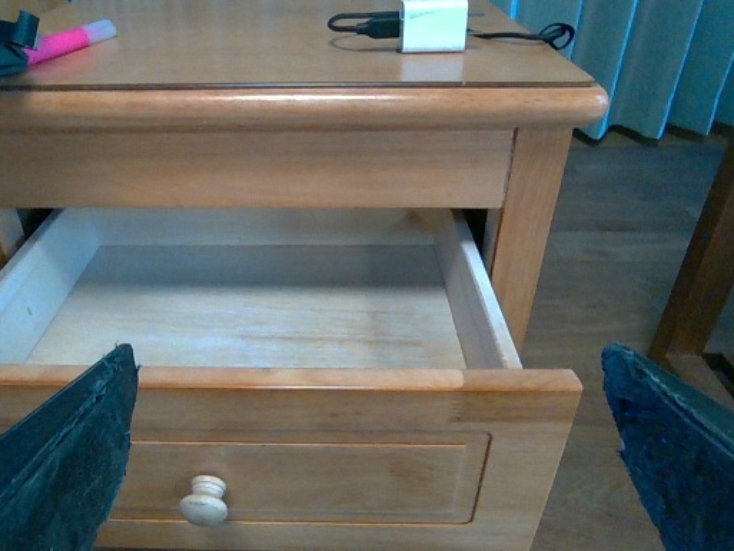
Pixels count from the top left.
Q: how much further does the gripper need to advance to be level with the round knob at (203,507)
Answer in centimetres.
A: About 10.2cm.
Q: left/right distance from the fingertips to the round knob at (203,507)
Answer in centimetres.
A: It's 6.4cm left.
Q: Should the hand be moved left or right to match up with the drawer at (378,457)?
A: Easy: right.
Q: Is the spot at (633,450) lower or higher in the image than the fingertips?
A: The spot at (633,450) is lower in the image.
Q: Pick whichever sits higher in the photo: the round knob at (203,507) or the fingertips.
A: The fingertips are higher in the photo.
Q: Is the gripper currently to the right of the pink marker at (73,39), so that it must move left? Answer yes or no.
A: yes
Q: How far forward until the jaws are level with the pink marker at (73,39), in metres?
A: Roughly 0.388m ahead of the tips.
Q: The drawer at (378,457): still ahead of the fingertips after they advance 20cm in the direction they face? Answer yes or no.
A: no
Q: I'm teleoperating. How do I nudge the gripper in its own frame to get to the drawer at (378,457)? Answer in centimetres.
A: It's 2.4cm right, 17.5cm down and 11.8cm forward.
